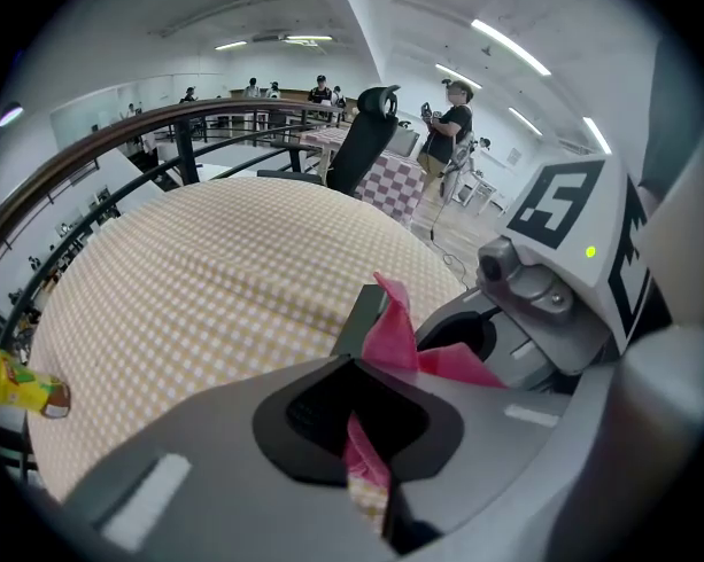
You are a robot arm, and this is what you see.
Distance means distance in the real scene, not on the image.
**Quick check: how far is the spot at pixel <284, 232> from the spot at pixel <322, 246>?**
Roughly 9.0 cm

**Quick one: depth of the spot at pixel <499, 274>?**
Roughly 9.2 cm

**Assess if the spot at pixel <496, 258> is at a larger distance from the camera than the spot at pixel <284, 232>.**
No

